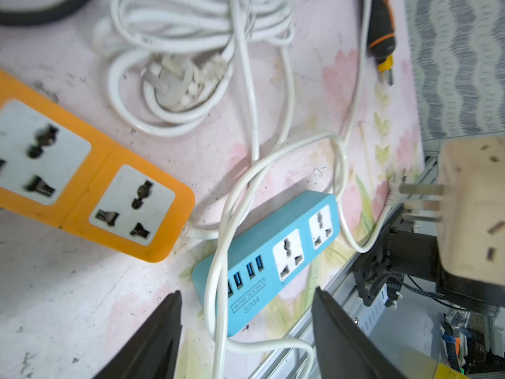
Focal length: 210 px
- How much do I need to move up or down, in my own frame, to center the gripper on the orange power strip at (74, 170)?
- up: 1.8 inches
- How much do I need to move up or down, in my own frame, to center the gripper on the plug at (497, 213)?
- up: 1.4 inches
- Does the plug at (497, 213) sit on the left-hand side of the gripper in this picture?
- nope
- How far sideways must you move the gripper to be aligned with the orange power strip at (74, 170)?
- left: 3.4 inches
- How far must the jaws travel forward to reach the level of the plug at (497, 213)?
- around 0.6 inches
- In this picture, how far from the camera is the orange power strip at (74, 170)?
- around 4.2 inches
